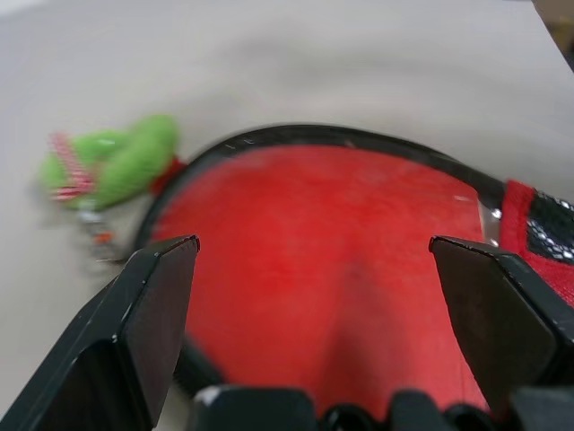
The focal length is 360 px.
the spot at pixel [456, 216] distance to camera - 0.177 metres.
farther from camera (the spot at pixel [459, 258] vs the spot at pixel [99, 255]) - The spot at pixel [99, 255].
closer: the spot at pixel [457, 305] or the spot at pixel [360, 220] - The spot at pixel [457, 305].
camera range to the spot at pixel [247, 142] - 0.205 metres.
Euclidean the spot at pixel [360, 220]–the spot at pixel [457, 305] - 0.087 metres.
